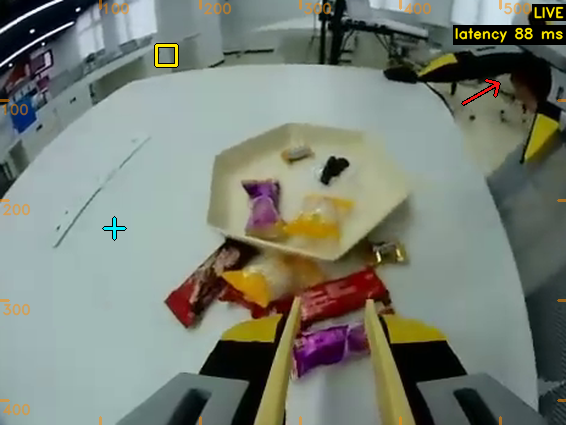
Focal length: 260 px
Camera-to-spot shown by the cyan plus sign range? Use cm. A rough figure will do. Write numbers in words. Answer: Twenty-eight centimetres
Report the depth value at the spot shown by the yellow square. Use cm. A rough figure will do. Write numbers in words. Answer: Two hundred forty-eight centimetres
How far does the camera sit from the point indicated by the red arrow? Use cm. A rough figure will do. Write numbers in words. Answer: Two hundred sixty-four centimetres
